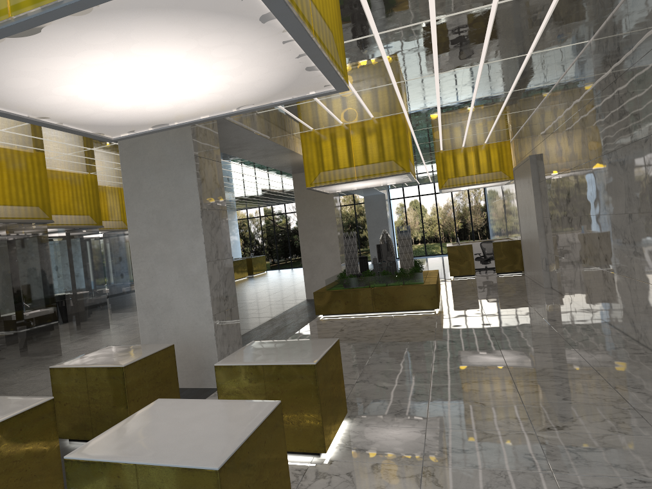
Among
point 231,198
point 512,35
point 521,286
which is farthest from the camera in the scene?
point 231,198

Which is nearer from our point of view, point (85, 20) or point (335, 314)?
point (85, 20)

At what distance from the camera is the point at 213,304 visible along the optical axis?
33.0ft

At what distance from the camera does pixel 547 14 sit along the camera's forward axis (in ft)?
34.9

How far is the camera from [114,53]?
154 inches

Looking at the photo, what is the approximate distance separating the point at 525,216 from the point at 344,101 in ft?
40.1

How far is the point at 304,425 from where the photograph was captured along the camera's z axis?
6.54 metres

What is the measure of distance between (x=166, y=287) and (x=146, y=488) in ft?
22.3

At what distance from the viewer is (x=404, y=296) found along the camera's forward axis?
17.5 m

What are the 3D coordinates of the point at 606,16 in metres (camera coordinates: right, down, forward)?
(4.77, -4.01, 11.18)

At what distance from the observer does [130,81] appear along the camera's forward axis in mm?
4601

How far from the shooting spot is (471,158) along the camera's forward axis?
27263 millimetres

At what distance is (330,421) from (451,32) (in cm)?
716

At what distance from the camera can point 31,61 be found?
3.72 metres

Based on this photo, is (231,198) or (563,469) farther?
(231,198)

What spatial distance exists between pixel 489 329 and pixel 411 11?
7.92m

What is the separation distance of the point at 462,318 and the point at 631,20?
8086 millimetres

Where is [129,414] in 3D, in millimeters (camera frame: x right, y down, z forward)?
(-2614, 2312, 7007)

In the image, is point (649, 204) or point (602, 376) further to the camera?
point (649, 204)

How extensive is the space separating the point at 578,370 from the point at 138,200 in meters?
8.06

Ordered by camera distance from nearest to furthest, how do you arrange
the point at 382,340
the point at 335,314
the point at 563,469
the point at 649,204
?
1. the point at 563,469
2. the point at 649,204
3. the point at 382,340
4. the point at 335,314

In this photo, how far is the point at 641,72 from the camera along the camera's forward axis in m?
10.0

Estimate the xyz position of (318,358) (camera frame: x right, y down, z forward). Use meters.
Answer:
(-0.10, 1.36, 6.73)
